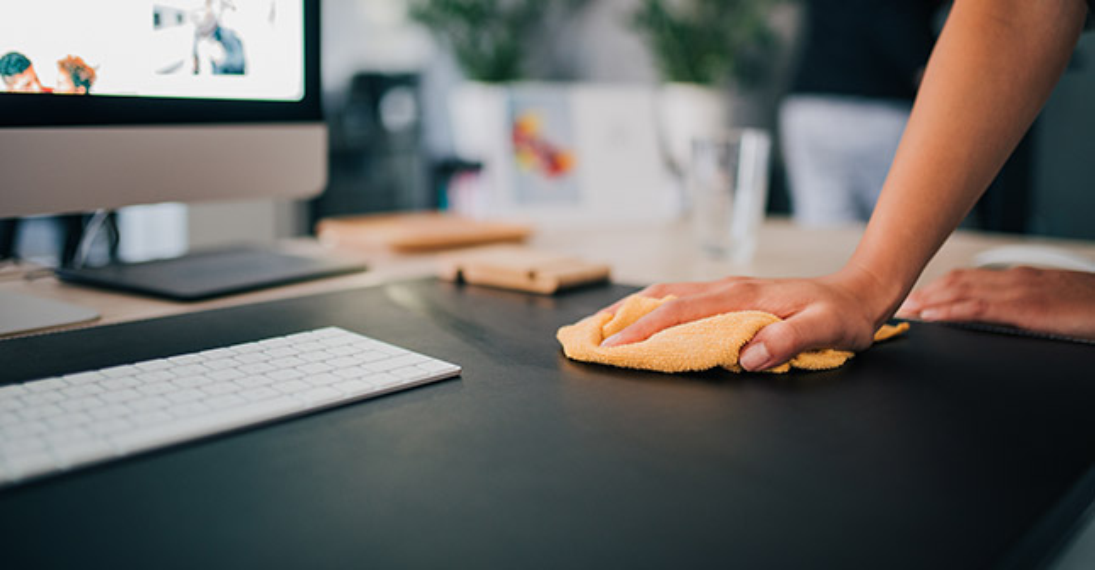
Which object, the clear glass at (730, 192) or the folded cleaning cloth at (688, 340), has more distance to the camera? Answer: The clear glass, by depth.
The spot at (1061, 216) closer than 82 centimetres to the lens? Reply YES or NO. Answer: NO
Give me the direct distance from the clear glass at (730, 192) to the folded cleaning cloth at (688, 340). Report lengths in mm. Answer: About 482 millimetres.
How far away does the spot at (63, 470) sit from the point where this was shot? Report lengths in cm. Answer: That's 51.2 centimetres.
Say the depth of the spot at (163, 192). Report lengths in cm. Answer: About 88.7 centimetres.
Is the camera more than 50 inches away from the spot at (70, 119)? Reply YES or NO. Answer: NO
